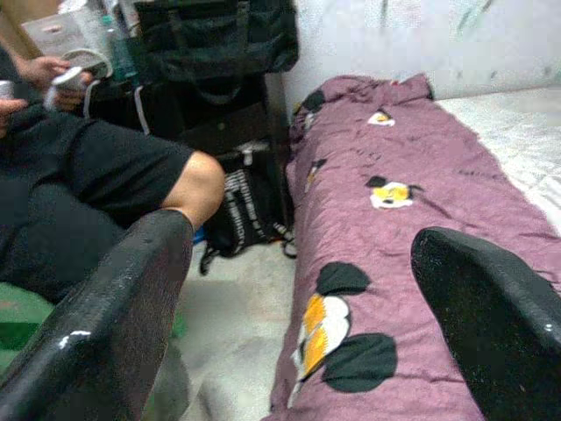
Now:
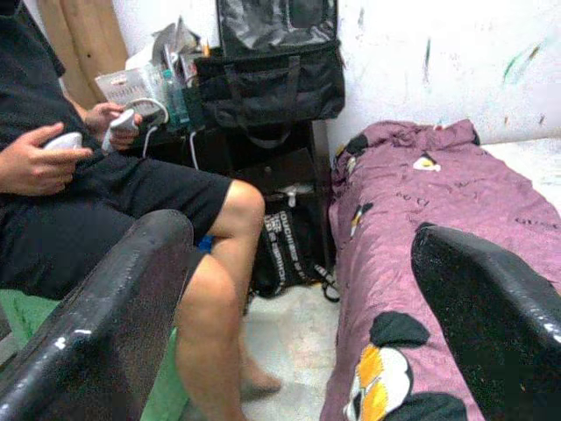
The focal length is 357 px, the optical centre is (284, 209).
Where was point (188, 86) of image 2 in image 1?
[132, 35]
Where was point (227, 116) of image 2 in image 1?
[174, 69]
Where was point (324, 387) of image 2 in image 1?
[282, 338]
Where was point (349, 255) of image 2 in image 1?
[303, 211]
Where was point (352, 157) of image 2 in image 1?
[310, 113]
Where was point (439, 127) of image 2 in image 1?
[396, 82]
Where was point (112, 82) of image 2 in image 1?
[44, 28]
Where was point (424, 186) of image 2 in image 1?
[377, 141]
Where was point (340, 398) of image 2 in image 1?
[291, 346]
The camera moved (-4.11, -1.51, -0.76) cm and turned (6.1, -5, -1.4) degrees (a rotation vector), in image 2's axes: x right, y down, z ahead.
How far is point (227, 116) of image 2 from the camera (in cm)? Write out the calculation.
In image 1: (174, 69)
Lens distortion: small
Without the rotation = (174, 69) rotated by (-6.1, 5, 1.4) degrees = (213, 112)
Shift in x = 213 - 227 = -14 px
Pixels from centre = 213 - 284 = -71 px
Depth = (focal length * move right - pixels from centre * move ahead) / shift = (357 * (-4.11) - (-71) * (-0.76)) / (-14) = (-1467.27 - 53.96) / (-14) = -1521.23 / (-14) = 108.7 cm
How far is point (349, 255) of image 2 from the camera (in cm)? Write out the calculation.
In image 1: (303, 211)
Lens distortion: small
Without the rotation = (303, 211) rotated by (-6.1, 5, 1.4) degrees = (334, 250)
Shift in x = 334 - 349 = -15 px
Pixels from centre = 334 - 284 = 50 px
Depth = (focal length * move right - pixels from centre * move ahead) / shift = (357 * (-4.11) - 50 * (-0.76)) / (-15) = (-1467.27 - (-38)) / (-15) = -1429.27 / (-15) = 95.3 cm
